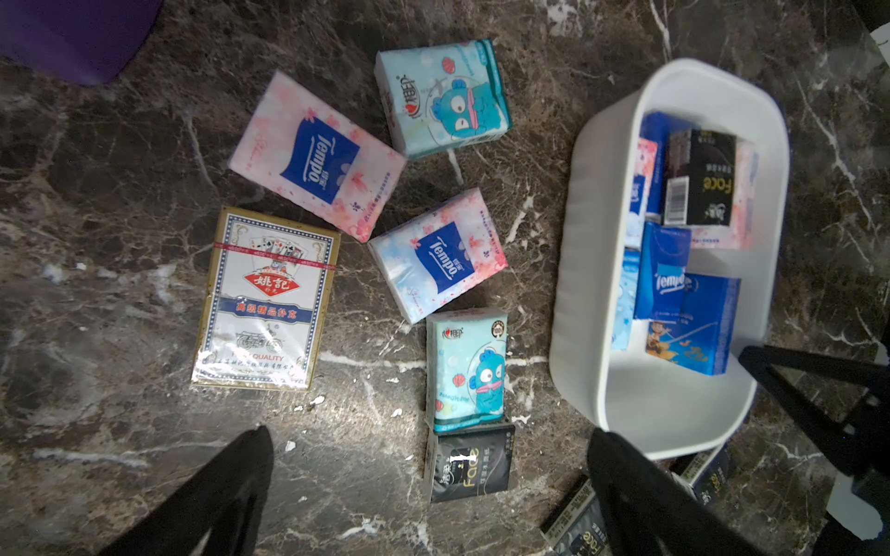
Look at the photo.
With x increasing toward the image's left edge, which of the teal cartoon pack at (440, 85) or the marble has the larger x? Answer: The marble
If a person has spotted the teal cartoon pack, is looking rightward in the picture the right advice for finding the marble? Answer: No
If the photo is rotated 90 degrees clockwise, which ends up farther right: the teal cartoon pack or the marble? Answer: The teal cartoon pack
